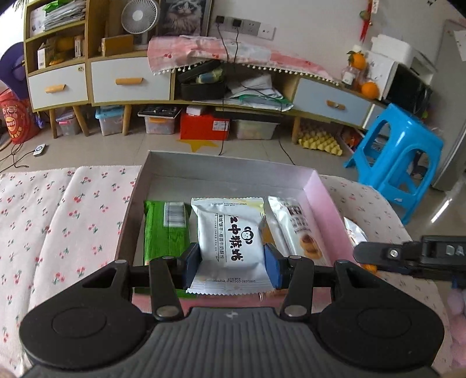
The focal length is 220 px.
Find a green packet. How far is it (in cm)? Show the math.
Location: (166, 230)
Opposite edges: (144, 232), (189, 233)
Span in pixels = sqrt((189 - 144)**2 + (233 - 232)**2) = 45 px
Actual span ~ 4.2 cm
Distance from the camera = focal length * actual span / span in pixels = 220 * 4.2 / 45 = 20.5 cm
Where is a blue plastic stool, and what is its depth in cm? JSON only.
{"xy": [398, 157], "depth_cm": 67.3}
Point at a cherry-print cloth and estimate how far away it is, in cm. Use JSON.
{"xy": [58, 209], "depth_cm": 22.7}
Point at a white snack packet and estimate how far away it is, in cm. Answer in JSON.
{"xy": [231, 243], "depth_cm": 15.1}
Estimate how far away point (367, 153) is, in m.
0.950
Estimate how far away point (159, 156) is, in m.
0.275
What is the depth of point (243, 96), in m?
0.859
